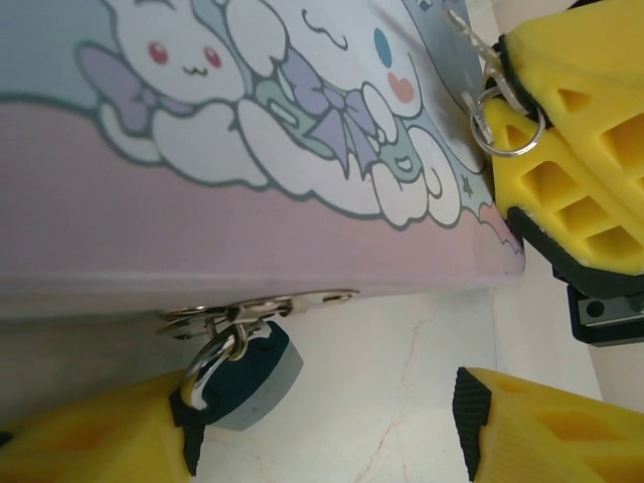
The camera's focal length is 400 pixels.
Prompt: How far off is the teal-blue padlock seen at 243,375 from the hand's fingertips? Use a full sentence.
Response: The distance from the fingertips to the teal-blue padlock seen at 243,375 is 0.8 inches.

